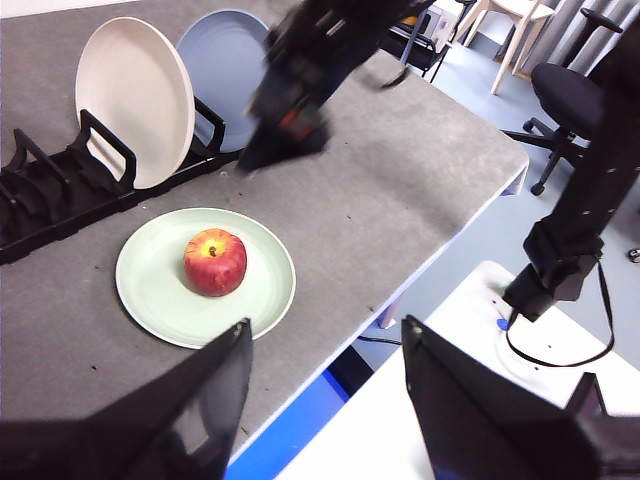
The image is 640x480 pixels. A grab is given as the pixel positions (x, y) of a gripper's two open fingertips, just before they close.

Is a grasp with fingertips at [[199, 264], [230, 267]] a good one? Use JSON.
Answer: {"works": false, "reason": "too_narrow"}

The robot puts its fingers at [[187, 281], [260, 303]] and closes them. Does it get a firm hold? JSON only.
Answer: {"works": false, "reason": "slips"}

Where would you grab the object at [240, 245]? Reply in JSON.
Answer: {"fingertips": [[175, 260], [253, 271]]}

